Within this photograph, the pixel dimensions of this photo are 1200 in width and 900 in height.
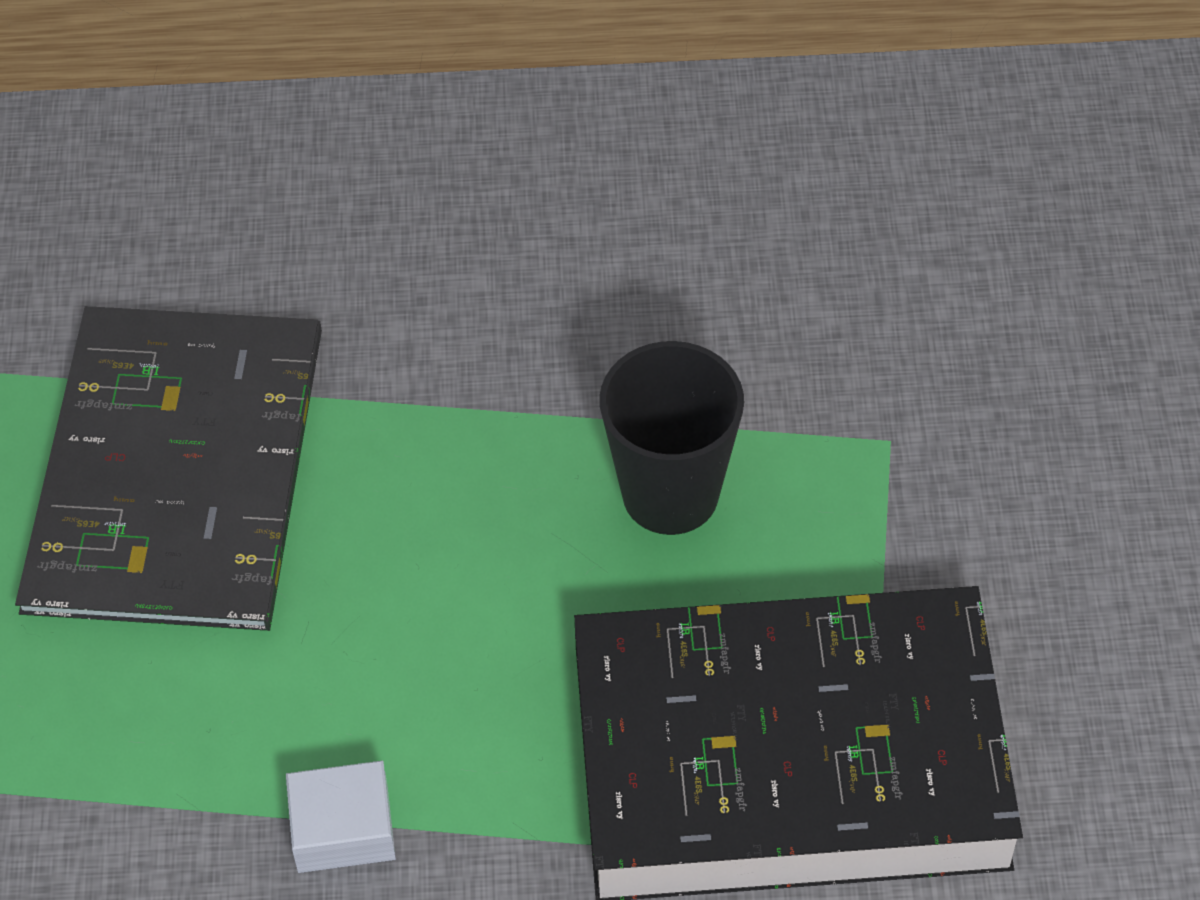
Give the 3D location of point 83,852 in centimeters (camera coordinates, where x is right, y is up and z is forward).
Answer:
(-22.6, -17.6, 117.6)

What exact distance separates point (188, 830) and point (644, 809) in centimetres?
20.3

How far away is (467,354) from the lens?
1.32 m

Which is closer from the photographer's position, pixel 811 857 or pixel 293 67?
pixel 811 857

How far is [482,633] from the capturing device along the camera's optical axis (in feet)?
4.05

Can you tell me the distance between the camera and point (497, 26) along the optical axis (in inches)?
103.86

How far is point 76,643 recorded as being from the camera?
1.23m

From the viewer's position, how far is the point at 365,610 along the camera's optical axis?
48.86 inches

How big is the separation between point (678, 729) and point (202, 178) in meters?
0.42

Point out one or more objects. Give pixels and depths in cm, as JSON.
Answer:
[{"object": "book", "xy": [793, 744], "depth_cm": 116.2}, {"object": "block", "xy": [340, 816], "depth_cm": 115.5}]

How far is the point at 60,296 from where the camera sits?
1.34m

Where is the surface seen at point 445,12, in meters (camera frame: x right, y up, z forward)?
(-0.152, 0.431, 2.649)

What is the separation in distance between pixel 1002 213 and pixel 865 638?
282mm

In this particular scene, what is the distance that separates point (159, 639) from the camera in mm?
1234

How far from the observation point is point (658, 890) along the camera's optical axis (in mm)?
1157

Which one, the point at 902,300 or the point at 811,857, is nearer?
the point at 811,857

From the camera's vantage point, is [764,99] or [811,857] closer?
[811,857]

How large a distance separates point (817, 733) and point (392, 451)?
0.856 feet
